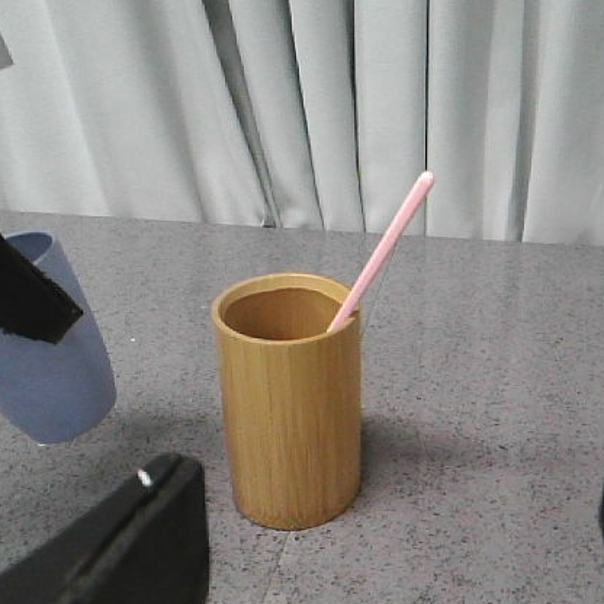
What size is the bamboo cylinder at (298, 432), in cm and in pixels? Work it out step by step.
Physical size ≈ 15.0 cm
Edges: (280, 273), (309, 525)
Apparent size = √((309 - 280)² + (525 - 273)²) = 254 px
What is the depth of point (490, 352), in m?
0.599
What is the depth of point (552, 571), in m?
0.397
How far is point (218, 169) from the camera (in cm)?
83.1
